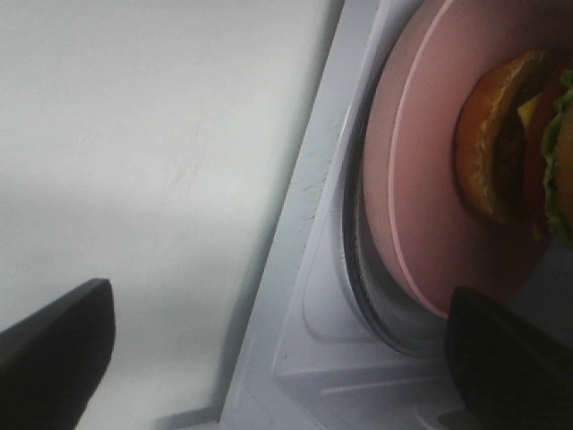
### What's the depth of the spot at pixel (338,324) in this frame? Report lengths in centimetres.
26 cm.

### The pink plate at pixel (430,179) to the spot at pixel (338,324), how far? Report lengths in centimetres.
10 cm.

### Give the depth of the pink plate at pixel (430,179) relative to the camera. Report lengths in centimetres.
26 cm.

